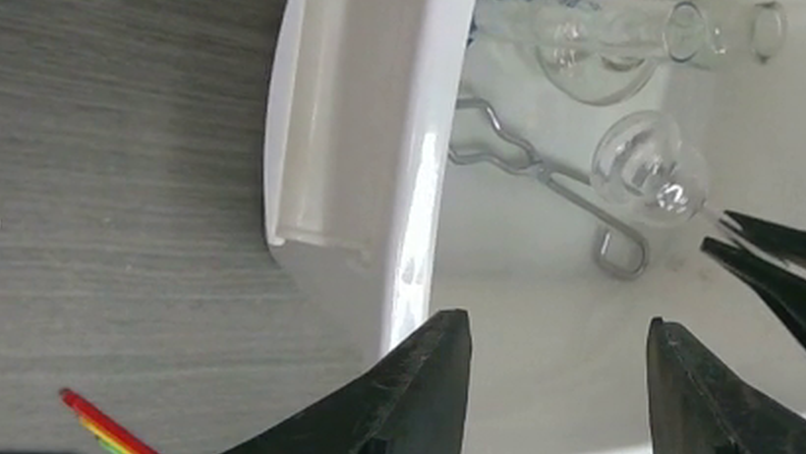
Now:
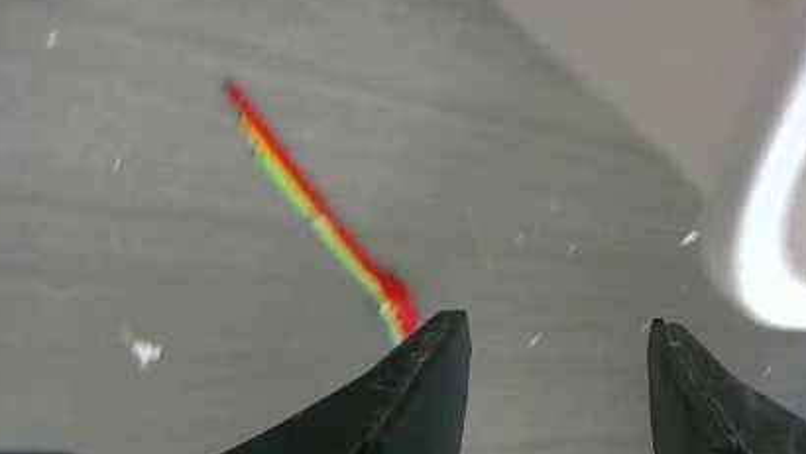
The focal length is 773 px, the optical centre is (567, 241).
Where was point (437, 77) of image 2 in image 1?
[252, 340]
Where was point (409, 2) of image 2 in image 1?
[211, 290]
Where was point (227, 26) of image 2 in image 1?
[54, 347]
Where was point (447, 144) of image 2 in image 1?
[276, 390]
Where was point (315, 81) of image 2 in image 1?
[142, 370]
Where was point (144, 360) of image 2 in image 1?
out of view
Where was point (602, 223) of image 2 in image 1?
hidden
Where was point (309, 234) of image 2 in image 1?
out of view
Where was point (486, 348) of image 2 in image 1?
out of view
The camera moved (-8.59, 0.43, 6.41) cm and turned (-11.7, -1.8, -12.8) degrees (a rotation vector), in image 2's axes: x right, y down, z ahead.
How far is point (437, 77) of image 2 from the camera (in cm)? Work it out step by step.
Match in image 1: (252, 340)
Lens distortion: small
With the camera's turn undone = (252, 340) rotated by (11.7, 1.8, 12.8) degrees = (282, 114)
Parallax in x = 282 - 437 = -155 px
Pixels from centre = 282 - 567 = -285 px
Depth = (focal length · move right - pixels from centre · move ahead) / parallax = (773 · (-8.59) - (-285) · 6.41) / (-155) = (-6640.07 - (-1826.85)) / (-155) = -4813.22 / (-155) = 31.1 cm
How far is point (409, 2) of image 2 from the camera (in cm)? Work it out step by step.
Match in image 1: (211, 290)
Lens distortion: small
With the camera's turn undone = (211, 290) rotated by (11.7, 1.8, 12.8) degrees = (249, 55)
Parallax in x = 249 - 409 = -160 px
Pixels from centre = 249 - 567 = -318 px
Depth = (focal length · move right - pixels from centre · move ahead) / parallax = (773 · (-8.59) - (-318) · 6.41) / (-160) = (-6640.07 - (-2038.38)) / (-160) = -4601.69 / (-160) = 28.8 cm
